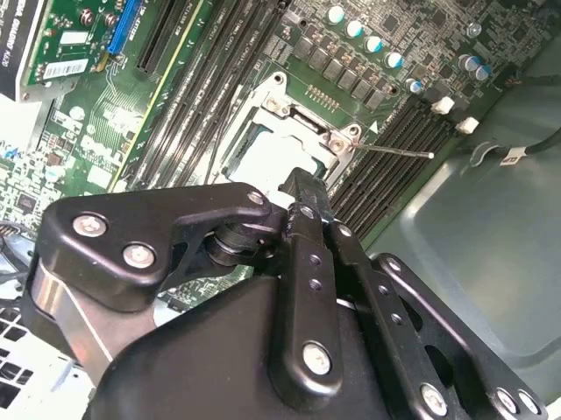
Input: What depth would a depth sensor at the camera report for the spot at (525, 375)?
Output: It's about 12.9 cm away.
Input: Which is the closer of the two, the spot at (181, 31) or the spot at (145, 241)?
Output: the spot at (145, 241)
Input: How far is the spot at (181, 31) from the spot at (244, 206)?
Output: I'd say 13.9 cm.
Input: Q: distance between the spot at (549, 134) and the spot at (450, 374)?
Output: Straight line: 14.2 cm.
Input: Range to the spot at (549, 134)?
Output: Its depth is about 17.0 cm.
